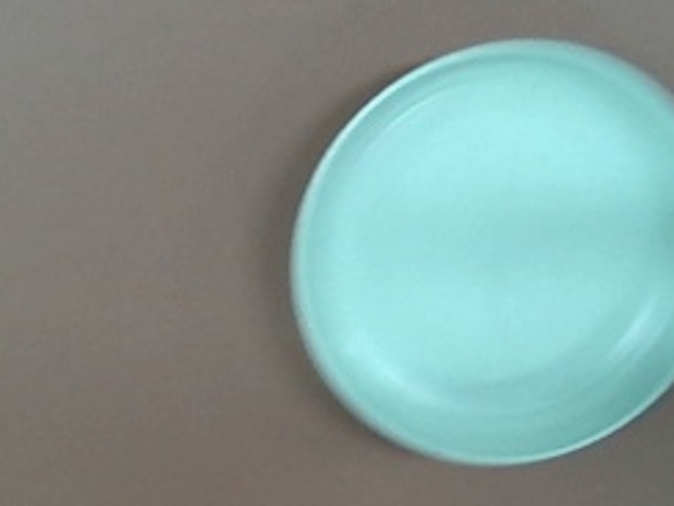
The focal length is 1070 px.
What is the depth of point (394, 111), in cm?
47.7
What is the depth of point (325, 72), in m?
0.487
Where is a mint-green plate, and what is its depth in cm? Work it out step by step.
Pixel: (515, 235)
Endpoints: (510, 42), (510, 463)
Apparent size = 463 - 42 = 421 px
Actual size ~ 19.9 cm
Depth = focal length * actual size / apparent size = 1070 * 19.9 / 421 = 50.6 cm
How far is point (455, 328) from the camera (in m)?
0.517
